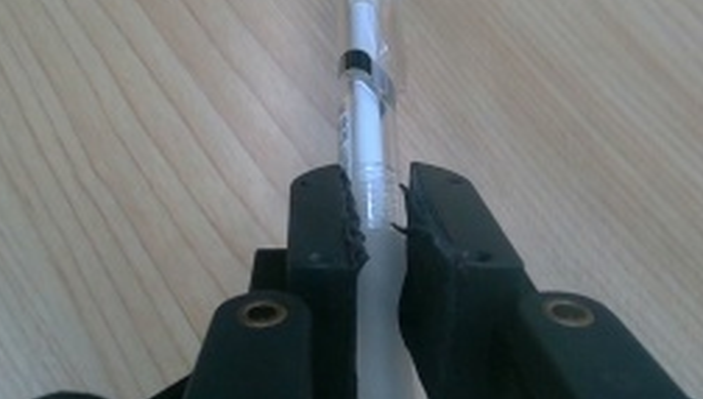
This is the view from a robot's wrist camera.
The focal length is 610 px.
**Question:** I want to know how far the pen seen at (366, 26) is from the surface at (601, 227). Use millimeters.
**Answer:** 75 millimeters.

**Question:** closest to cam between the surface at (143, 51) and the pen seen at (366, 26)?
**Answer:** The pen seen at (366, 26).

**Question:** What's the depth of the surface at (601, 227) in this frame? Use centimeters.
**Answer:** 14.5 centimeters.

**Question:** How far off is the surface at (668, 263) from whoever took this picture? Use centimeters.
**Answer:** 14.2 centimeters.

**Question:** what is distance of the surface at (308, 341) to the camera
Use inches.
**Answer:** 2.6 inches.

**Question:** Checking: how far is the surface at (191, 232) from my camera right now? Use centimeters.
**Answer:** 14.6 centimeters.

